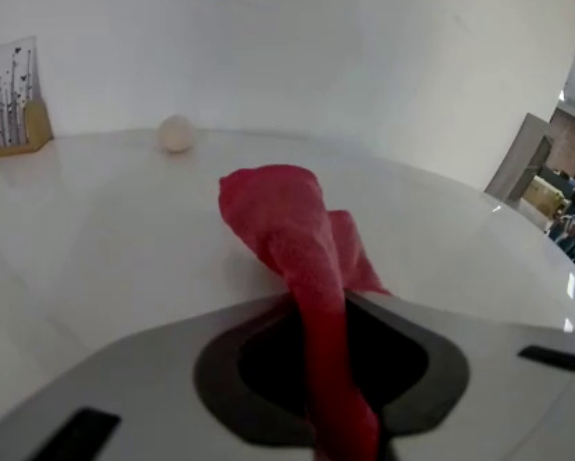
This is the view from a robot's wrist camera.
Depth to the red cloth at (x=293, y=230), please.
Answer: The red cloth at (x=293, y=230) sits about 10 centimeters away.
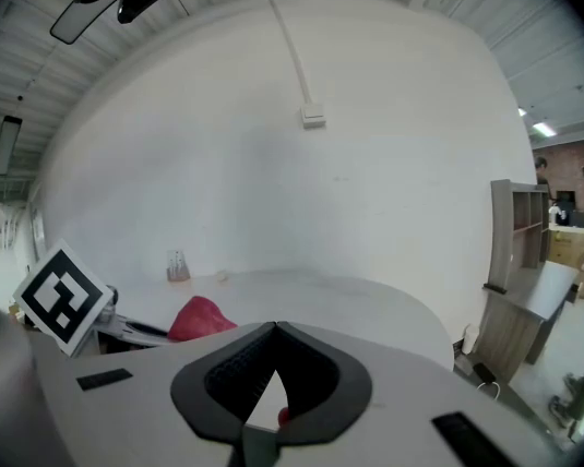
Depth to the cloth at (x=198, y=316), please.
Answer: The cloth at (x=198, y=316) sits about 18 centimeters away.
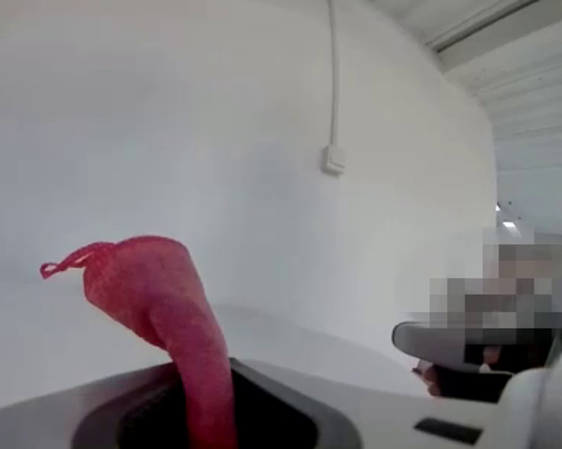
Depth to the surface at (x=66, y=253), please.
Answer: The surface at (x=66, y=253) sits about 45 centimeters away.
